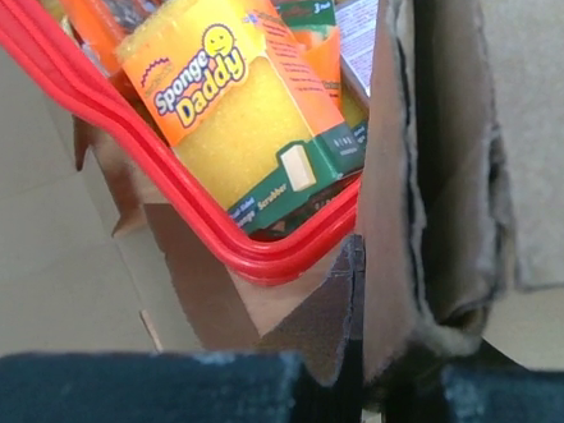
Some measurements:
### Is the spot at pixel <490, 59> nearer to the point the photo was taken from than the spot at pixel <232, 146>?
yes

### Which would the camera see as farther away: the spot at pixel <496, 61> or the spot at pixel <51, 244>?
the spot at pixel <51, 244>

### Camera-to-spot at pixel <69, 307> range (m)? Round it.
roughly 0.43 m

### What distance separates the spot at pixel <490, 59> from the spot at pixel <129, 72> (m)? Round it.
roughly 0.28 m

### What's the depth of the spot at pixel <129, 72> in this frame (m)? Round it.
roughly 0.31 m

